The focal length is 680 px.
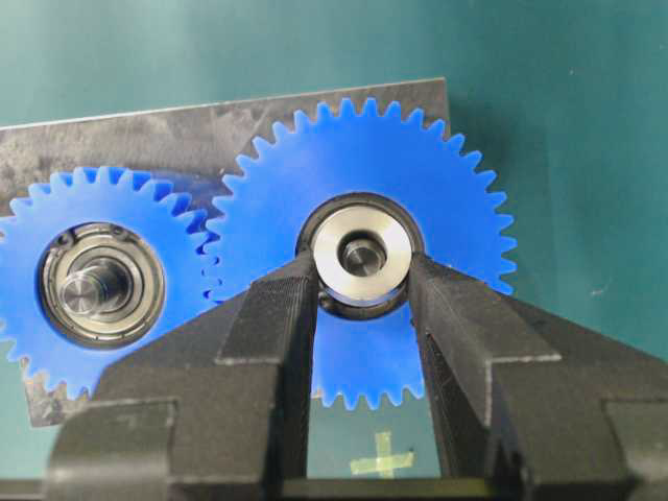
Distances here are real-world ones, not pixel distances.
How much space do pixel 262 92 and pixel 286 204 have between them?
73 millimetres

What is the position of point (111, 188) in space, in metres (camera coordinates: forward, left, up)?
(0.177, 0.057, 0.019)

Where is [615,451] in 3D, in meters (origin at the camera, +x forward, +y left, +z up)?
(0.077, -0.033, -0.022)

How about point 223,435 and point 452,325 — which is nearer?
point 223,435

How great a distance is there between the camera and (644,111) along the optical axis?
0.238 m

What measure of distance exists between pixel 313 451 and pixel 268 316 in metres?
0.154

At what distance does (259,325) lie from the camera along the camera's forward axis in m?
0.108

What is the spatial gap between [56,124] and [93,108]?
25 mm

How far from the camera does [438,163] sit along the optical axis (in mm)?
177

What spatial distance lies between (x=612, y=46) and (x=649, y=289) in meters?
0.088

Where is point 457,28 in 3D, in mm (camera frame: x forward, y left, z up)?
(234, -44, 80)

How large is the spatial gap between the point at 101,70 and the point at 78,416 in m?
0.182

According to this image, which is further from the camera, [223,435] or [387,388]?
[387,388]

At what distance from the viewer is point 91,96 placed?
0.235m

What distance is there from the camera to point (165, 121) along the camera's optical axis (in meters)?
0.214

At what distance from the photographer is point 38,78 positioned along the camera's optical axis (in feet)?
0.769

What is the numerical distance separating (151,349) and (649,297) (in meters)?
0.207

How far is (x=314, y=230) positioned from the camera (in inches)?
7.04

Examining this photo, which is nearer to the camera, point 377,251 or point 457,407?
point 457,407

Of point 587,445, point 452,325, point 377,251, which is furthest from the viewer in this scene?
point 377,251

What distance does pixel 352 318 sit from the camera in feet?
0.586

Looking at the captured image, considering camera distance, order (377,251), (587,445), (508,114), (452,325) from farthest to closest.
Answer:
(508,114) > (377,251) > (452,325) > (587,445)

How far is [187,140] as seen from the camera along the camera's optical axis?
215 mm
